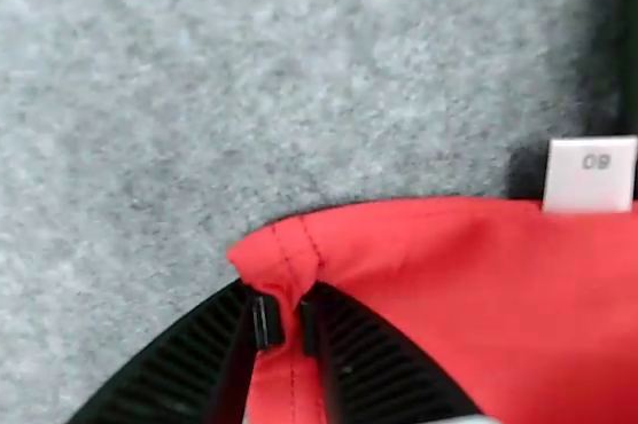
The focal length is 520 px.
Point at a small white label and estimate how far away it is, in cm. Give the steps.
Pixel: (592, 173)
Edge pixels: (546, 174), (633, 174)
Span in the image = 633 - 546 = 87 px
Real span ≈ 1.6 cm
Distance = focal length × real span / span in the image = 520 × 1.6 / 87 = 9.6 cm
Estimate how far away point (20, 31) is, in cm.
8.8
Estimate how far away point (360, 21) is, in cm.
8.8
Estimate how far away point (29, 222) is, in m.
0.108
